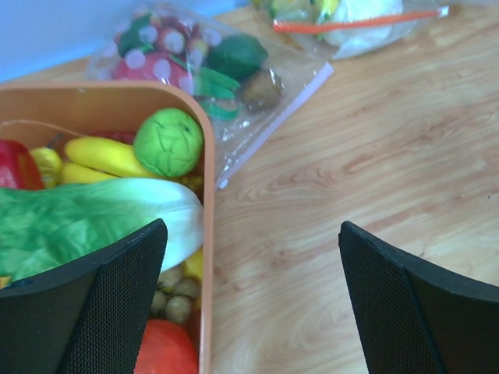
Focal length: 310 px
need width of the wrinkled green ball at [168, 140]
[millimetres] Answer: 62 millimetres.
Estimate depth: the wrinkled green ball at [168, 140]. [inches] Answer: 11.3 inches.
